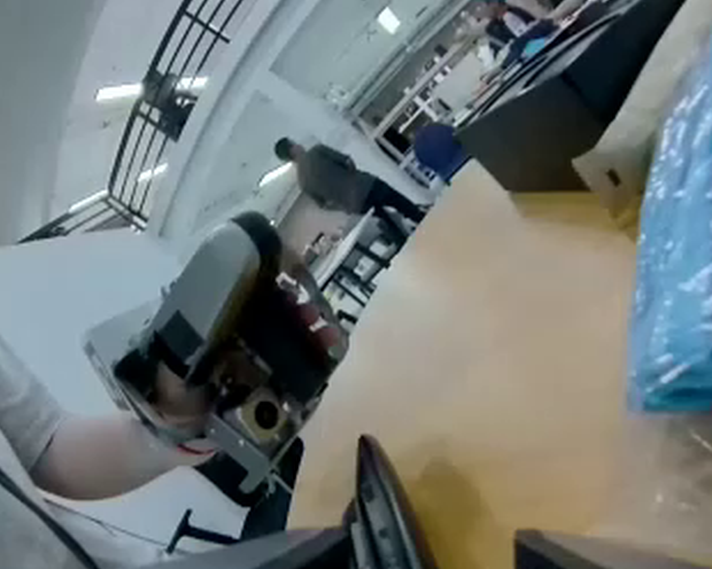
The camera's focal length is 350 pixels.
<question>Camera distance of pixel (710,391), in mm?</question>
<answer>52 millimeters.</answer>
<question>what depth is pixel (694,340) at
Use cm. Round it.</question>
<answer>6 centimeters.</answer>
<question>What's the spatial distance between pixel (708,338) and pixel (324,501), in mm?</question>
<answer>277 millimeters.</answer>
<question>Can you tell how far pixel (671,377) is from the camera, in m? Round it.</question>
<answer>0.06 meters.</answer>
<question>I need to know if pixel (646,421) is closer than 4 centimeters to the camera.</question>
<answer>No.</answer>
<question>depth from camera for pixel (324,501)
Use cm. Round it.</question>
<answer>25 centimeters.</answer>
